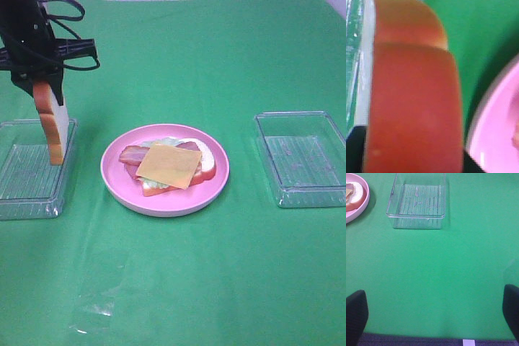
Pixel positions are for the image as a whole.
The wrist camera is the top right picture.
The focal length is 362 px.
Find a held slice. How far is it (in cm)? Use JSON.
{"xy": [413, 137], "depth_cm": 7.0}
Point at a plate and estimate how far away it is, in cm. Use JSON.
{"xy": [486, 129], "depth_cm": 24.5}
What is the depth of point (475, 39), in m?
0.252
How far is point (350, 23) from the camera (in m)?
0.240
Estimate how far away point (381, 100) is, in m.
0.072
